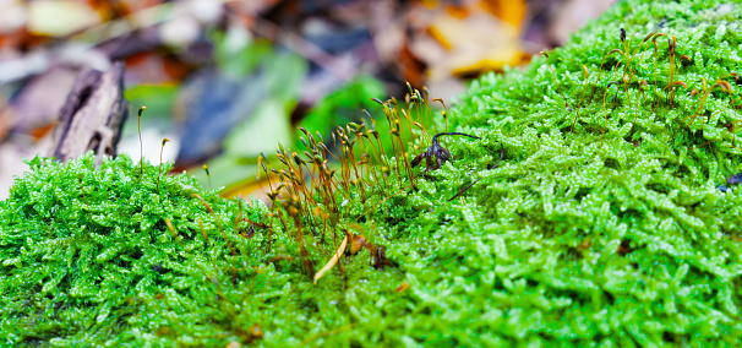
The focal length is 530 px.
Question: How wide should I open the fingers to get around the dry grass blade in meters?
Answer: 0.002

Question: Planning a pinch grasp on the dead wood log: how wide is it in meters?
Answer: 0.025

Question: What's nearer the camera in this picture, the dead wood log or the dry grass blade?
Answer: dry grass blade

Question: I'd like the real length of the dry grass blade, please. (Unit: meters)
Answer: 0.015

